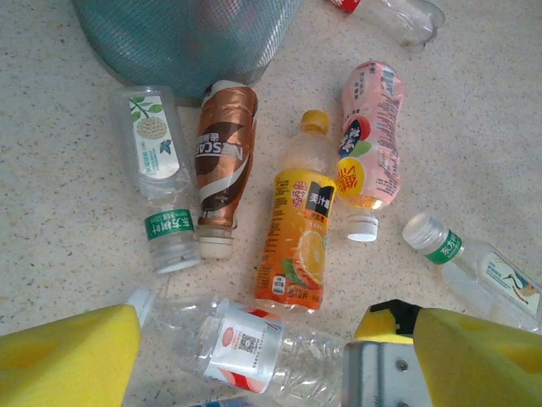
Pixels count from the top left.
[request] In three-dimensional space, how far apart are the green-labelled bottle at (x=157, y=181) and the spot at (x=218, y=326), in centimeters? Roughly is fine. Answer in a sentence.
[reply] A string stretched from the green-labelled bottle at (x=157, y=181) to the spot at (x=218, y=326) would measure 12 centimeters.
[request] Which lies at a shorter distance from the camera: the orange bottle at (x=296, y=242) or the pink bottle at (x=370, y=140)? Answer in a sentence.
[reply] In the depth comparison of the orange bottle at (x=296, y=242) and the pink bottle at (x=370, y=140), the closer one is the orange bottle.
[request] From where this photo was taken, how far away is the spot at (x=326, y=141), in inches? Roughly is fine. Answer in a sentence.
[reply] The depth of the spot at (x=326, y=141) is 14 inches.
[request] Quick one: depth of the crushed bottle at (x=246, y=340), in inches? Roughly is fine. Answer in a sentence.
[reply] From the viewpoint of this photo, the crushed bottle at (x=246, y=340) is 10 inches away.
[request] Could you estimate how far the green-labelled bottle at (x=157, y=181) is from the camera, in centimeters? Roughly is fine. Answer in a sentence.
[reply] Looking through the camera, the green-labelled bottle at (x=157, y=181) is about 27 centimeters away.
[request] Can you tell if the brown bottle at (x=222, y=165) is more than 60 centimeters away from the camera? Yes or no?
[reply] no
